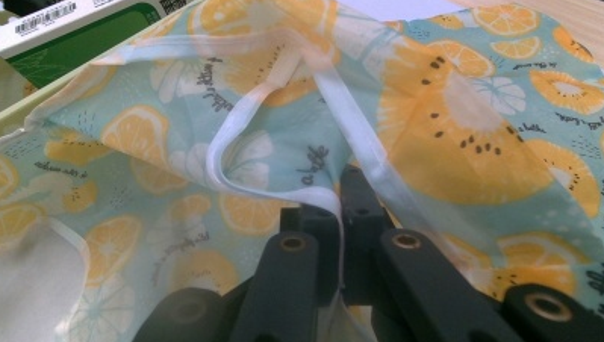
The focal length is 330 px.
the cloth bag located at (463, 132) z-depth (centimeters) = 12
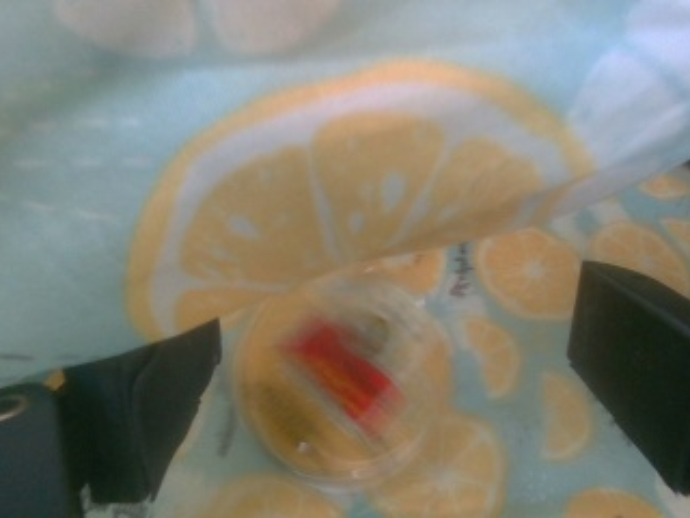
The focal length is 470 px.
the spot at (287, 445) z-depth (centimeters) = 16
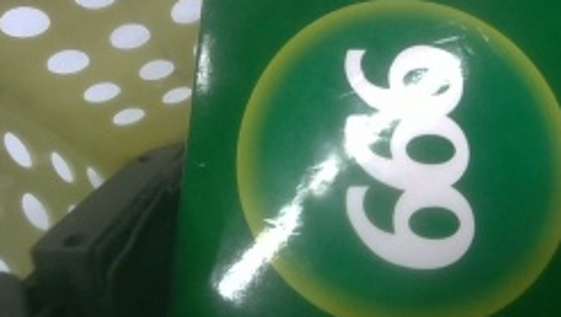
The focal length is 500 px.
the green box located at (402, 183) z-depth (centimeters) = 7
